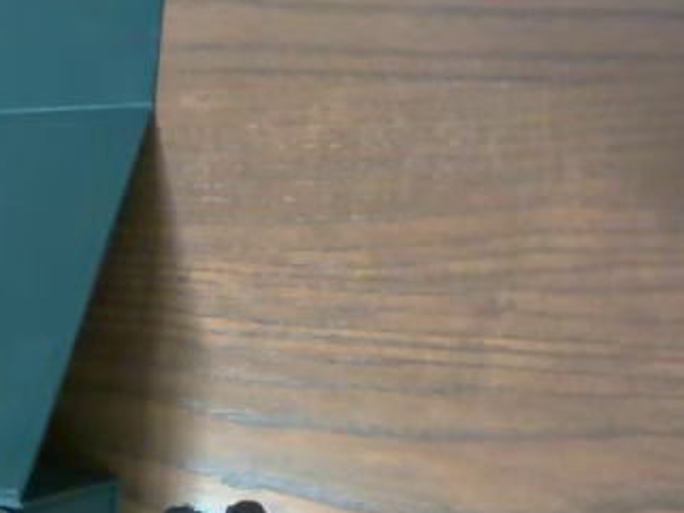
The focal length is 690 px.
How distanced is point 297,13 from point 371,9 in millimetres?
32

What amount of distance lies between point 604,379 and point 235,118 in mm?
179

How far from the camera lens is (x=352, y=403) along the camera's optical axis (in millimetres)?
277

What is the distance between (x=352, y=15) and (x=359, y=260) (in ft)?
0.346

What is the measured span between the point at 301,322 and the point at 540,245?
0.095 meters

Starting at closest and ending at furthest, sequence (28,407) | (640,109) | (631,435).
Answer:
(28,407), (631,435), (640,109)

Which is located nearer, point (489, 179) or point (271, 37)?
point (489, 179)

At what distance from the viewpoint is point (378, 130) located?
29.6 centimetres

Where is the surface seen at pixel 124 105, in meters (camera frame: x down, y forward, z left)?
(-0.070, 0.311, 0.100)

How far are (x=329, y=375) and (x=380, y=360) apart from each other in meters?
0.021

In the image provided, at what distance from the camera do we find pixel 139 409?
0.937 feet

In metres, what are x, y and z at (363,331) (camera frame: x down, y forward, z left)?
(0.030, 0.282, -0.007)

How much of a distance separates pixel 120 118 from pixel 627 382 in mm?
232

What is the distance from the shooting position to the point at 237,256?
0.293 metres

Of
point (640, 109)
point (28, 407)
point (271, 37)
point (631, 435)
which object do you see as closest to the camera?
point (28, 407)

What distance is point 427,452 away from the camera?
271mm

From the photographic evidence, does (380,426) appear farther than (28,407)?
Yes

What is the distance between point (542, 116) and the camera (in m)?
0.290

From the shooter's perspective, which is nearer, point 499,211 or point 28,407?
point 28,407

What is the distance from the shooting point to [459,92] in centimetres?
29.5

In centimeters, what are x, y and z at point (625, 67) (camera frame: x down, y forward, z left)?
(-7.1, 29.0, -10.4)

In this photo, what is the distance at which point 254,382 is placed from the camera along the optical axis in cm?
28.3

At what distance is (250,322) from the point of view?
287 millimetres
